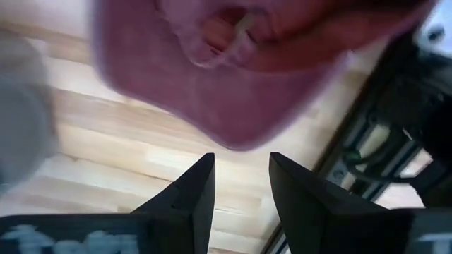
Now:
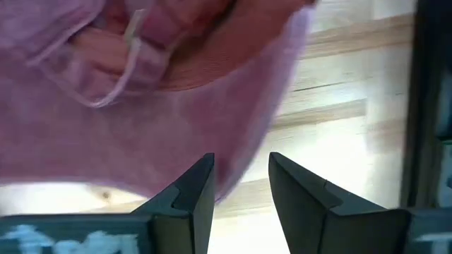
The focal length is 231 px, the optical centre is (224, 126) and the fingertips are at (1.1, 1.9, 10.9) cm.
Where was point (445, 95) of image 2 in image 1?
[356, 128]
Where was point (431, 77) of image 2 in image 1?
[357, 114]
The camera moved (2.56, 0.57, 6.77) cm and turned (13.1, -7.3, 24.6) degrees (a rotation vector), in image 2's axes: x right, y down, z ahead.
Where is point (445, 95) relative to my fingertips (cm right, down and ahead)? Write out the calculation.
Match in image 1: (356, 128)
Lens distortion: small
Without the rotation = (356, 128) rotated by (-13.1, 7.3, -24.6) degrees = (397, 115)
Disparity in x = 397 - 445 = -48 px
Pixels from centre = 397 - 224 = 173 px
Depth = (focal length * move right - pixels from centre * move ahead) / disparity = (231 * 2.56 - 173 * 6.77) / (-48) = (591.36 - 1171.21) / (-48) = -579.85 / (-48) = 12.1 cm
Right of the camera ~ 11.8 cm
Down from the camera ~ -1.6 cm
Offset = (right, down, depth) - fingertips = (11.8, -1.6, 12.1) - (1.1, 1.9, 10.9) = (10.7, -3.5, 1.2) cm
Would the fingertips close on that exact spot? no
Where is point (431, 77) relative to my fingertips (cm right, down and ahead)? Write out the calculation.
Match in image 1: (357, 114)
Lens distortion: small
Without the rotation = (357, 114) rotated by (-13.1, 7.3, -24.6) degrees = (389, 102)
Disparity in x = 389 - 431 = -42 px
Pixels from centre = 389 - 224 = 165 px
Depth = (focal length * move right - pixels from centre * move ahead) / disparity = (231 * 2.56 - 165 * 6.77) / (-42) = (591.36 - 1117.05) / (-42) = -525.69 / (-42) = 12.5 cm
Right of the camera ~ 11.4 cm
Down from the camera ~ -2.7 cm
Offset = (right, down, depth) - fingertips = (11.4, -2.7, 12.5) - (1.1, 1.9, 10.9) = (10.3, -4.6, 1.6) cm
Would the fingertips close on that exact spot? no
